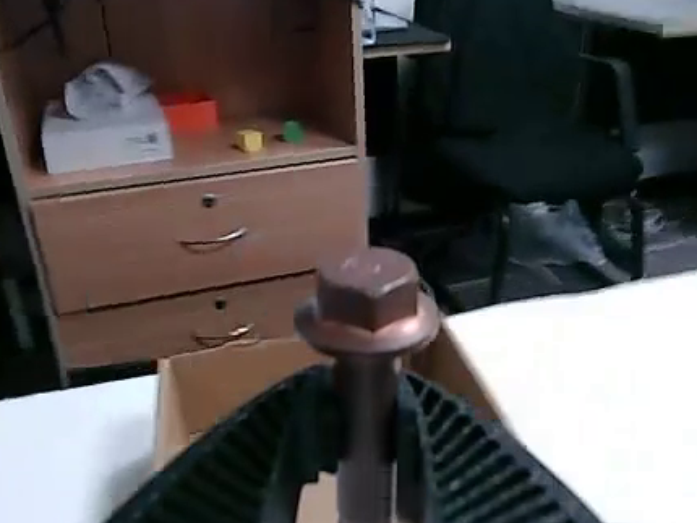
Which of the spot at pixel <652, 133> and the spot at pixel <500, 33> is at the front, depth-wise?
The spot at pixel <500, 33>
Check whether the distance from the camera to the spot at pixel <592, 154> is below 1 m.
No
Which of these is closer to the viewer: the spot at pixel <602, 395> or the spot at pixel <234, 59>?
The spot at pixel <602, 395>
